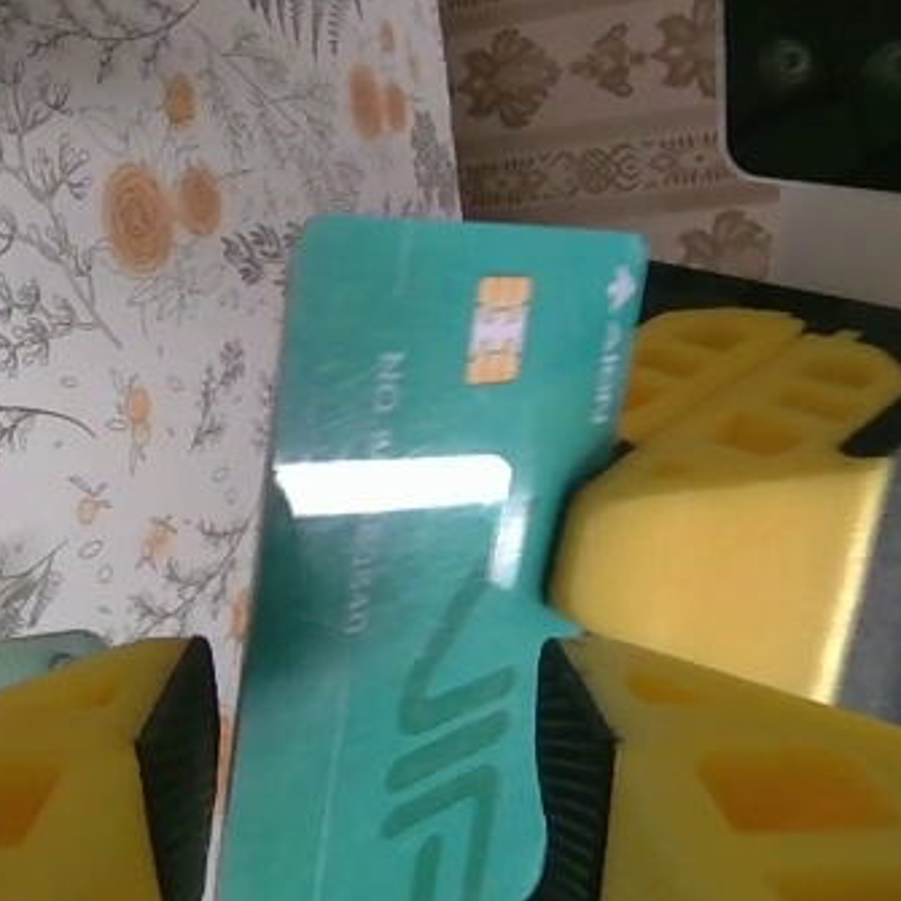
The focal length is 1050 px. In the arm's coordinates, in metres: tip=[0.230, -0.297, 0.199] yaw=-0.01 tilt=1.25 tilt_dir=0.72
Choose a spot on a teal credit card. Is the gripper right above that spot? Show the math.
Teal credit card: pixel (453, 364)
Where the gripper would land: (316, 680)
Offset right in the picture ≈ 0.004 m
Offset up in the picture ≈ 0.029 m
Picture right, in the arm's axes = (cos(yaw), sin(yaw)) = (cos(-0.01), sin(-0.01)) = (1.000, -0.010)
Picture up, in the arm's axes = (-sin(yaw), cos(yaw)) = (0.010, 1.000)
Move = offset right · picture right + offset up · picture up = 0.004 · (1.000, -0.010) + 0.029 · (0.010, 1.000) = (0.004, 0.029) m
Goal = tip + move = (0.230, -0.297) + (0.004, 0.029) = (0.234, -0.268) m
Distance to move = √(0.004² + 0.029²) = 0.029 m
Lined up (within 0.02 m)? 0.029 ≥ 0.02, so no
